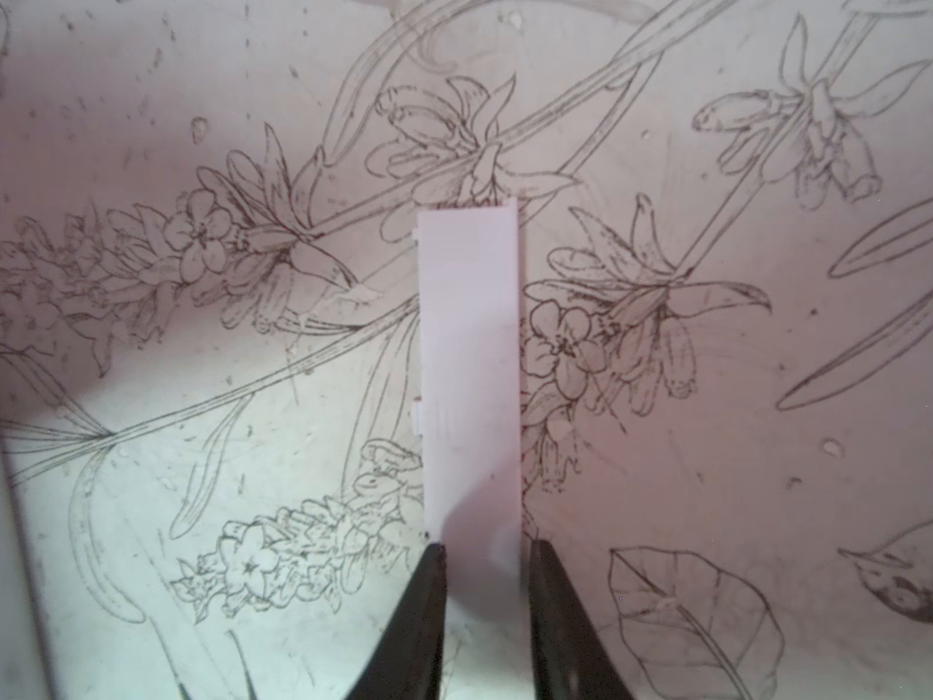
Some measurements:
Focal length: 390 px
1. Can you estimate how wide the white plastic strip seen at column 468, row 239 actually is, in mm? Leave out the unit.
25
